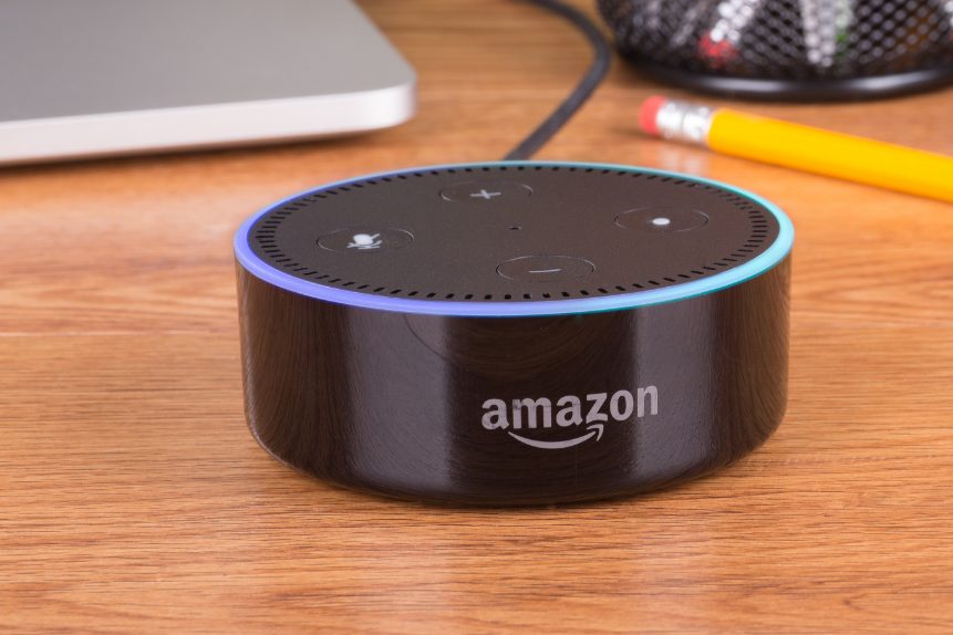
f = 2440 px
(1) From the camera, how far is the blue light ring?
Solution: 13.8 in
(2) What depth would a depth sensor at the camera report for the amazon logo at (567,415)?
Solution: 14.1 in
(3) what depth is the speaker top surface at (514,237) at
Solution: 15.0 in
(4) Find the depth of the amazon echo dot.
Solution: 13.8 in
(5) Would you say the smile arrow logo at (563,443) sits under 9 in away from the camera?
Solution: no
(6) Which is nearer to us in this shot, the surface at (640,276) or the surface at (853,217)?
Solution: the surface at (640,276)
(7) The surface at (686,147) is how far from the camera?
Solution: 22.1 in
